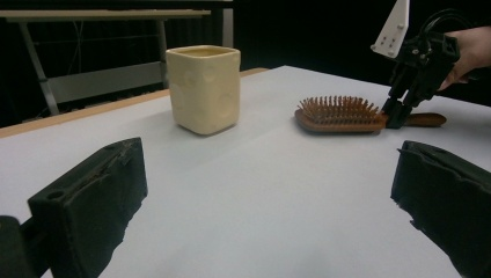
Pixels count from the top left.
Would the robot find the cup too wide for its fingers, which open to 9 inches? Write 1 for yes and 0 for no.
0
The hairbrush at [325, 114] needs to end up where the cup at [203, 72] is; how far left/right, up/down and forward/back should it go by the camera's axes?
left 6.8 inches, up 1.7 inches, back 2.8 inches
